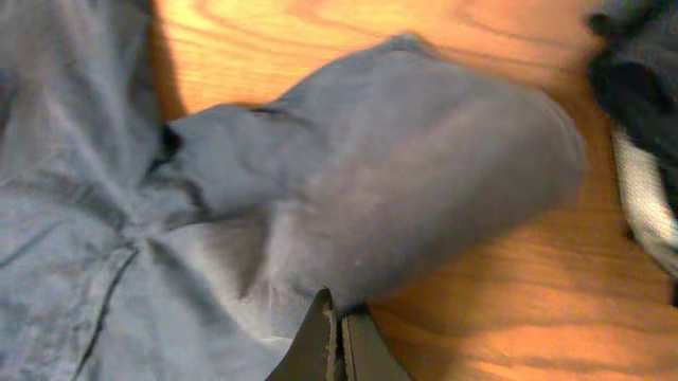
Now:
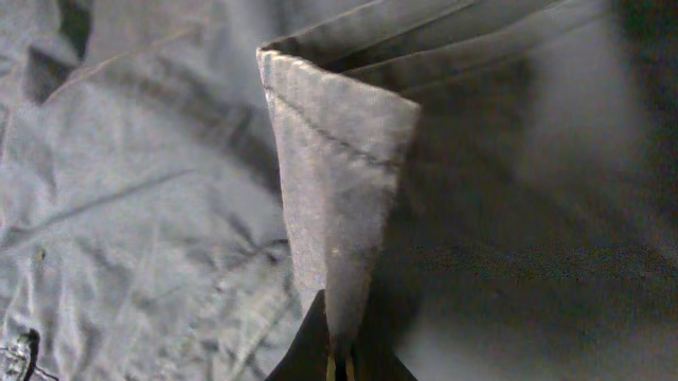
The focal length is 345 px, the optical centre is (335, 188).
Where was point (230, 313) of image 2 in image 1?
[92, 307]
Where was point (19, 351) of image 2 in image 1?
out of view
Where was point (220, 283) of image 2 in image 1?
[85, 289]
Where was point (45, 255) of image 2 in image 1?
out of view
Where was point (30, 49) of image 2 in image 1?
out of view
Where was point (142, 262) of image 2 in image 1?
[35, 297]
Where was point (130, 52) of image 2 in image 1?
[25, 173]
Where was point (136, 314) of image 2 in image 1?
[30, 334]
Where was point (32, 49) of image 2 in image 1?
out of view
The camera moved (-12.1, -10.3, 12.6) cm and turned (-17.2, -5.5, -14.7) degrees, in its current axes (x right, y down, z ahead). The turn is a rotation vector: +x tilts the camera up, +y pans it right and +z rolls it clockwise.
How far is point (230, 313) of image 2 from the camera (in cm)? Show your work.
Match in image 1: (92, 307)
Lens distortion: small
With the camera's turn undone = (92, 307) rotated by (17.2, 5.5, 14.7) degrees = (137, 142)
Disparity in y = 142 - 313 = -171 px
Pixels from centre = 142 - 188 = -46 px
Depth = (focal length × move down - pixels from centre × move ahead) / disparity = (345 × (-10.3) - (-46) × 12.6) / (-171) = (-3553.5 - (-579.6)) / (-171) = -2973.9 / (-171) = 17.4 cm
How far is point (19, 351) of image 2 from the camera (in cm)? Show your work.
Match in image 1: out of view, so can't triangulate
Depth by eye ≈ 20.8 cm
